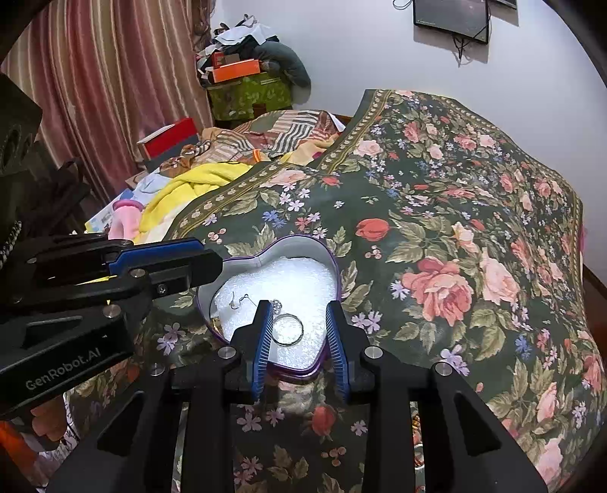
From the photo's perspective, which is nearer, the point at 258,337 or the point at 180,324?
the point at 258,337

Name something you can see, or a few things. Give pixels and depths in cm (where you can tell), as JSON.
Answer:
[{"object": "dark floral bedspread", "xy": [455, 227], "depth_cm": 18.3}, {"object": "thin silver ring", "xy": [288, 330]}]

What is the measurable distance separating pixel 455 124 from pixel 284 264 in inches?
23.23

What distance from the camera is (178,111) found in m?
1.265

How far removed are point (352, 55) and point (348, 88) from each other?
0.232 metres

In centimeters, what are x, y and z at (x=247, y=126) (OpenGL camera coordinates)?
(-21.6, 55.1, -92.1)

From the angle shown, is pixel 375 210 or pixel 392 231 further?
pixel 375 210

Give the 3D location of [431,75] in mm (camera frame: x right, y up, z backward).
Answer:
(715, 924, -818)

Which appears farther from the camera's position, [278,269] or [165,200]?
[165,200]

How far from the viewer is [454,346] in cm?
12.0

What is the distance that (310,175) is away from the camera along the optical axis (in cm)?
26.2

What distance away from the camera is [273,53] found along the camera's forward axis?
1021 mm

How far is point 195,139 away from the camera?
0.939 m

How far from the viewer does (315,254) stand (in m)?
0.170

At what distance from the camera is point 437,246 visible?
0.170 m

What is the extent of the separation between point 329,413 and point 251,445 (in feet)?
0.178

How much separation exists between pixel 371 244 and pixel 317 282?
60mm

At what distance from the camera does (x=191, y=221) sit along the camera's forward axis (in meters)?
0.240
